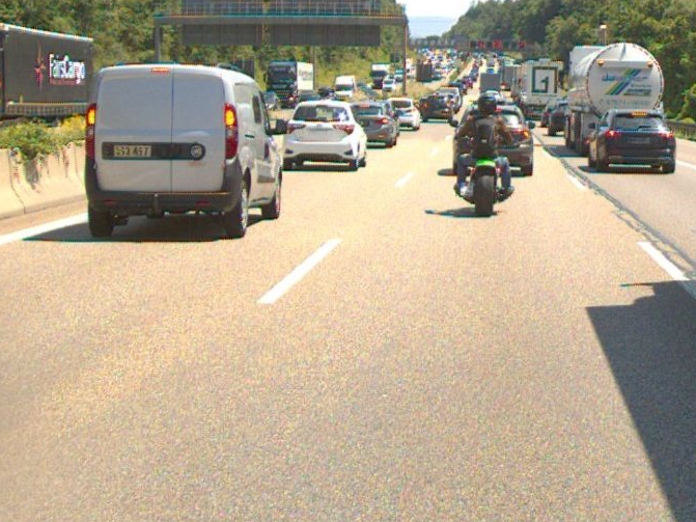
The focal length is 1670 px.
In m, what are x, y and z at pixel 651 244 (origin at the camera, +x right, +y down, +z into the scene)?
(3.37, -0.16, 18.45)

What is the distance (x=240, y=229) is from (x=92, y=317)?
262 inches

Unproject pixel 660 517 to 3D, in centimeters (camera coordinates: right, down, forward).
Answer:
(117, 92, 632)

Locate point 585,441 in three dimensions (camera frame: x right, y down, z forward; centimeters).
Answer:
(109, 79, 772)

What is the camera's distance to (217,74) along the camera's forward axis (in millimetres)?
18295

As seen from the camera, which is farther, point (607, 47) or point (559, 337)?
point (607, 47)

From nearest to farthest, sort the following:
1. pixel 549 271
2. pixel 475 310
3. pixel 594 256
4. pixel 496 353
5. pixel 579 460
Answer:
pixel 579 460, pixel 496 353, pixel 475 310, pixel 549 271, pixel 594 256

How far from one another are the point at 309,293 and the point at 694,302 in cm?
311

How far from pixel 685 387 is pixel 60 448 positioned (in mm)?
3434

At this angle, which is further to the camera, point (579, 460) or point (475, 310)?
point (475, 310)

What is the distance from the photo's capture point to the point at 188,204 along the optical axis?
17833 millimetres

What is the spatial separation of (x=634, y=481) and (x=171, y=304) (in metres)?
6.63

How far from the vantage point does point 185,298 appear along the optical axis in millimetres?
13411

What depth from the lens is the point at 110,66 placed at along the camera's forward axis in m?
18.3

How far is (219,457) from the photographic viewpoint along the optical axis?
7413 millimetres

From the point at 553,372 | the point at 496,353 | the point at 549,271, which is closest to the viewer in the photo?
the point at 553,372

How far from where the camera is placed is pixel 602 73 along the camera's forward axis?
165ft

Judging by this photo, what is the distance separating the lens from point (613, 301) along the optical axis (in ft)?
42.9

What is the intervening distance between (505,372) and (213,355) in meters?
1.84

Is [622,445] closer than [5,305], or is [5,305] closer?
[622,445]

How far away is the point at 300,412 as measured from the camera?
8.50 m

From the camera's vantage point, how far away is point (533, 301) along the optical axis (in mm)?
13048

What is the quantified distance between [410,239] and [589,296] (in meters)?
5.65
